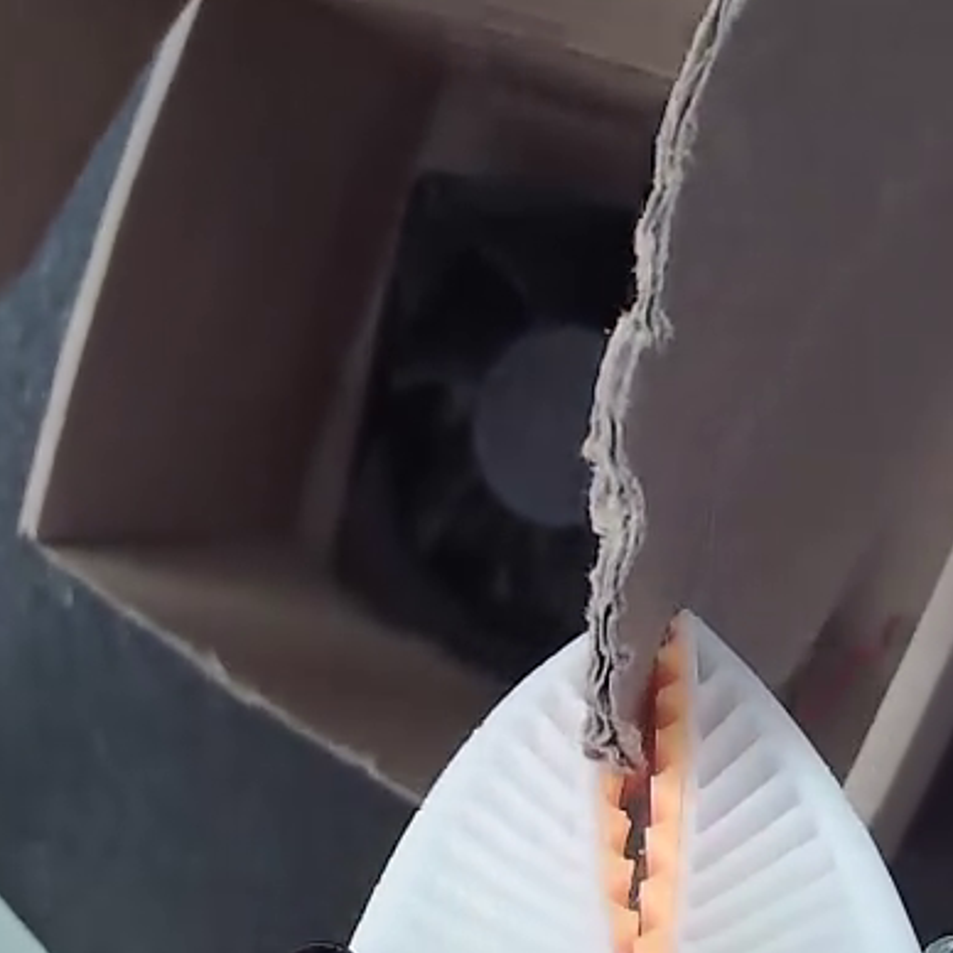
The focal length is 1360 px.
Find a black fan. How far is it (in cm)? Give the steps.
Location: (509, 293)
Edges: (456, 649), (521, 187)
Size in pixels = √((521 − 456)² + (649 − 187)²) = 467 px
Actual size ≈ 9.8 cm
Depth = focal length × actual size / size in pixels = 1360 × 9.8 / 467 = 28.5 cm
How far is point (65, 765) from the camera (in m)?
0.368
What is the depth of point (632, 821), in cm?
12.0
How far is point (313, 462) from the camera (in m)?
0.316
